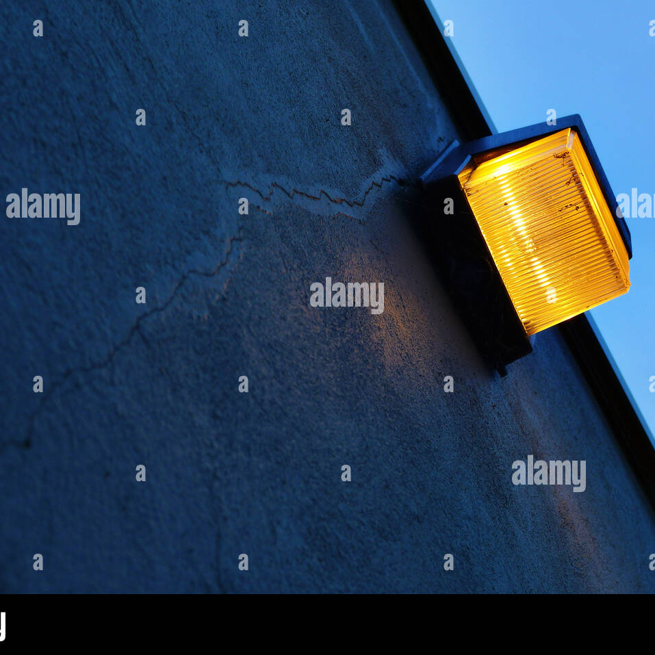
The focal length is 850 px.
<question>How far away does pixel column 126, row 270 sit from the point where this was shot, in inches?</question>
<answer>Roughly 21.6 in from the viewpoint.</answer>
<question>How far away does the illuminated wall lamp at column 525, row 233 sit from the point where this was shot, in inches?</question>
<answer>Roughly 35.4 in from the viewpoint.</answer>
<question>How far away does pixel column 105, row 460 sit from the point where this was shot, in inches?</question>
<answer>Roughly 19.9 in from the viewpoint.</answer>
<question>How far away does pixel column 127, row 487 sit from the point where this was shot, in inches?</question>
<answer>Roughly 20.1 in from the viewpoint.</answer>
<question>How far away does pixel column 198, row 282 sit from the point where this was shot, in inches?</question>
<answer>Roughly 23.3 in from the viewpoint.</answer>
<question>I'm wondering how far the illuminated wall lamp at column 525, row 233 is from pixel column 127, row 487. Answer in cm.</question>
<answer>~54.0 cm</answer>
